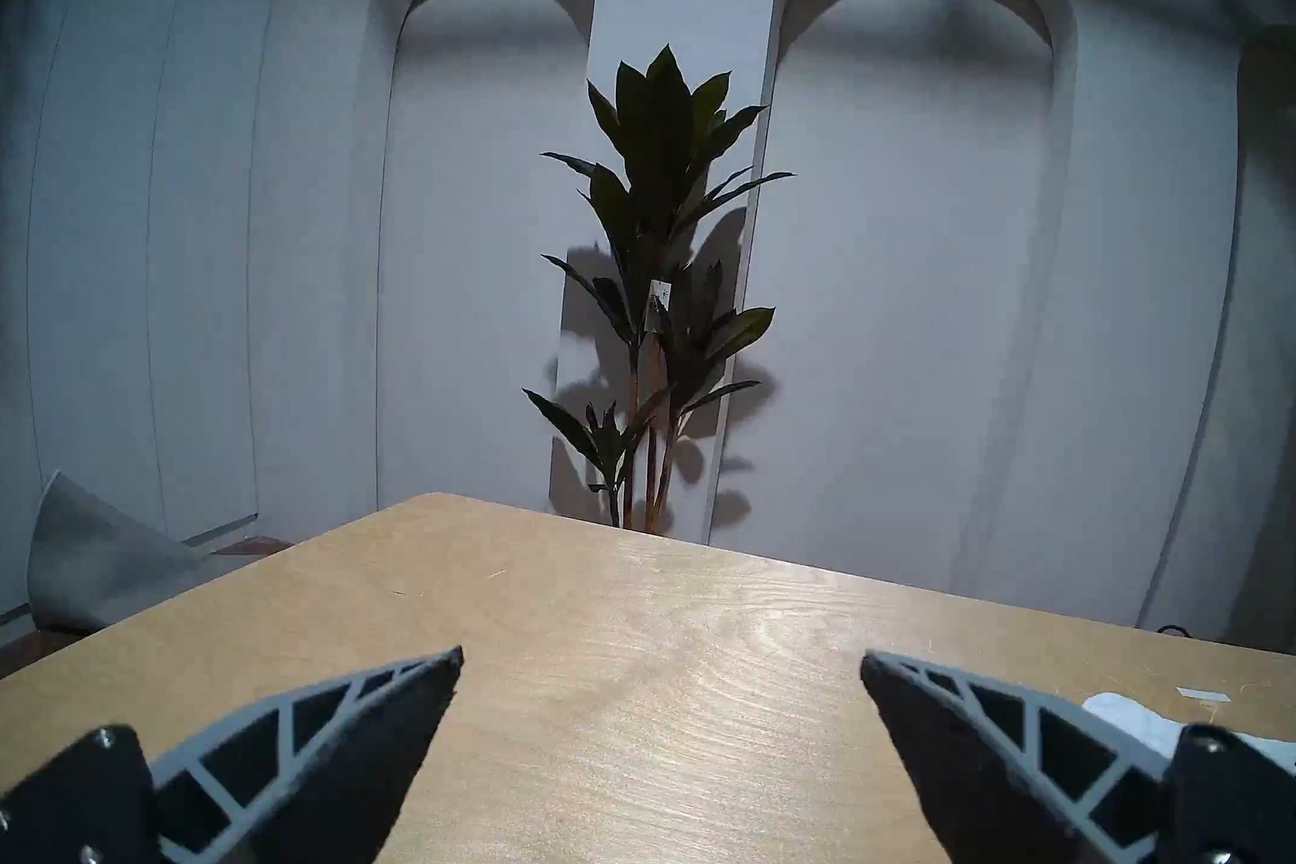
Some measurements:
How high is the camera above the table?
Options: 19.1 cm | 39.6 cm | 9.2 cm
19.1 cm

